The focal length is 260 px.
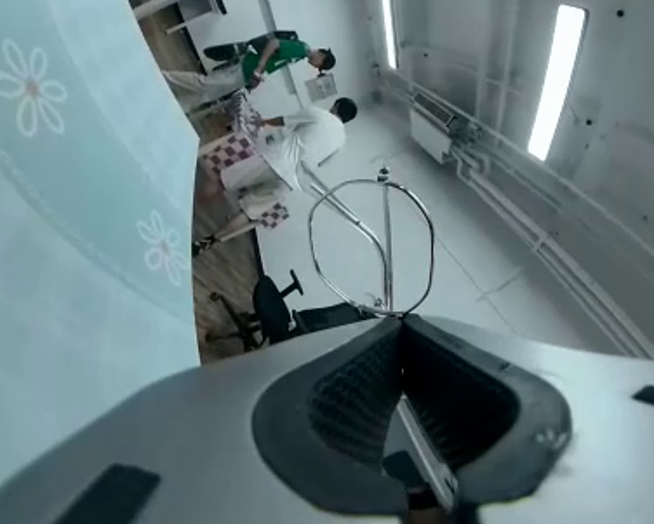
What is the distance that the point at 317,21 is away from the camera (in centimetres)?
319.7

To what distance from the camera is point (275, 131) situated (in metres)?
2.265

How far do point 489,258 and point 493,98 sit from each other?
75.17 inches

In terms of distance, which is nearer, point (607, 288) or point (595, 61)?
point (595, 61)

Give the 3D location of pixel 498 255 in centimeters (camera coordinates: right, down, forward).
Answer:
(180.1, 0.5, 244.7)

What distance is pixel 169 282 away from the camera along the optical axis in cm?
49.7

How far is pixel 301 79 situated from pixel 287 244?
9.731ft

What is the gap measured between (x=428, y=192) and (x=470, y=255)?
3.418ft

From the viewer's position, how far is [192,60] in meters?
3.202

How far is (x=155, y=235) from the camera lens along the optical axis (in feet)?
1.650

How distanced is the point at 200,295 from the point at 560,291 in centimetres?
320.3

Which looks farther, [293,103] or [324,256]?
[293,103]

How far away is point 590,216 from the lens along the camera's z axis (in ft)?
5.912

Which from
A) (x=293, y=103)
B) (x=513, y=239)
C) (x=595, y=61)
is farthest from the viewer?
(x=293, y=103)

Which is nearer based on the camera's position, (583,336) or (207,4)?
(583,336)

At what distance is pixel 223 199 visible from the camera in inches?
120.45

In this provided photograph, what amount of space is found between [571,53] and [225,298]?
2987 millimetres

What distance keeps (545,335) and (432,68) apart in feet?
12.398

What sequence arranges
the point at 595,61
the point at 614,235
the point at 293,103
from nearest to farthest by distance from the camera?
the point at 595,61, the point at 614,235, the point at 293,103

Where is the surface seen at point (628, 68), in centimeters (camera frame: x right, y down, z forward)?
(233.7, -139.7, 79.9)

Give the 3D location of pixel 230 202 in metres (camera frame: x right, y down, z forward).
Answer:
(-1.208, -0.682, 3.240)

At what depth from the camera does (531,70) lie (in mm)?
1661

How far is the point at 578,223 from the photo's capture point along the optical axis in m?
1.830
